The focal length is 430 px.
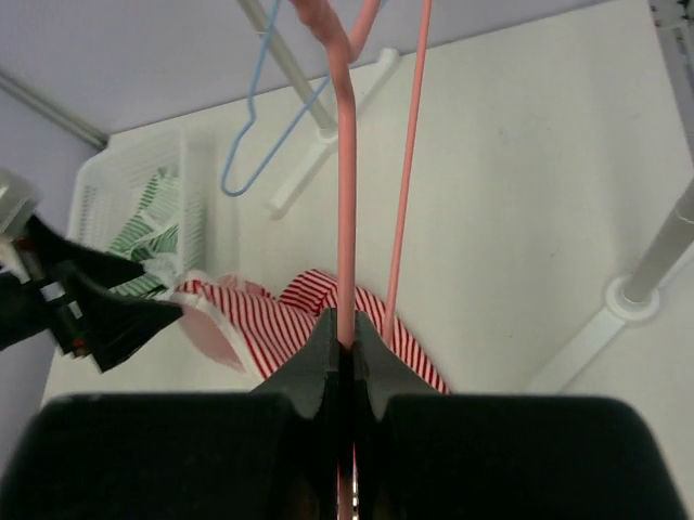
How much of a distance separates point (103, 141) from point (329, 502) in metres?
1.167

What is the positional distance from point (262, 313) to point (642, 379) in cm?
43.8

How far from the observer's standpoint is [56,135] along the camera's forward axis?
3.059 ft

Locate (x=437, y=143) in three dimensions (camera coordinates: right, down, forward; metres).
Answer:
(0.138, -0.194, 0.678)

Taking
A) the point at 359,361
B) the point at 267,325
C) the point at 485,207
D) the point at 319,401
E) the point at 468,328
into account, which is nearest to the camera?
the point at 319,401

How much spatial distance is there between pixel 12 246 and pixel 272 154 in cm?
51.8

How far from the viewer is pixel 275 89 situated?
2.796 feet

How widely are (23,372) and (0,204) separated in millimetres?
712

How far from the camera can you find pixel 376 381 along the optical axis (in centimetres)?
8.4

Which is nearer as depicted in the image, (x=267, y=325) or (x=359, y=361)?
(x=359, y=361)

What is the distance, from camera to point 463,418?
3.3 cm

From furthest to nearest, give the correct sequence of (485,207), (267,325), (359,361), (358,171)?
(358,171), (485,207), (267,325), (359,361)

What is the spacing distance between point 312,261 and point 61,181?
653 millimetres

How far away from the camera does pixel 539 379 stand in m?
0.508

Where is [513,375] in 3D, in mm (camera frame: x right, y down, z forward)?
(204, 139, 531)

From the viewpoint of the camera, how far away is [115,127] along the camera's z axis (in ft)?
3.234

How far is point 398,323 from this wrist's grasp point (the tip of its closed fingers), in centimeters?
46.0

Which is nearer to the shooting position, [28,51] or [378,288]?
[378,288]

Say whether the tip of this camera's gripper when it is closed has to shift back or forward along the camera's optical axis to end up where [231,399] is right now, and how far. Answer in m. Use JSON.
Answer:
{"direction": "back", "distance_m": 0.115}

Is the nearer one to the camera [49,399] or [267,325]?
[267,325]

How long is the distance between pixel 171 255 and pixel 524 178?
1.930ft

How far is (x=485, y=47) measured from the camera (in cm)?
70.5

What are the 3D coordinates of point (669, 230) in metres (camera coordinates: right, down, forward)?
(0.242, -0.026, 0.320)

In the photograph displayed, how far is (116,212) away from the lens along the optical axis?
0.868 metres

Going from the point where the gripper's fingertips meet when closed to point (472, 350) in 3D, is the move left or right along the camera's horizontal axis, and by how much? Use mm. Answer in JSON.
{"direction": "right", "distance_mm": 161}

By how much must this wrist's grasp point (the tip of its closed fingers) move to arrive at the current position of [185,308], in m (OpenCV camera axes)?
(-0.161, 0.023, 0.268)

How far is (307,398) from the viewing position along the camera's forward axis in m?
0.075
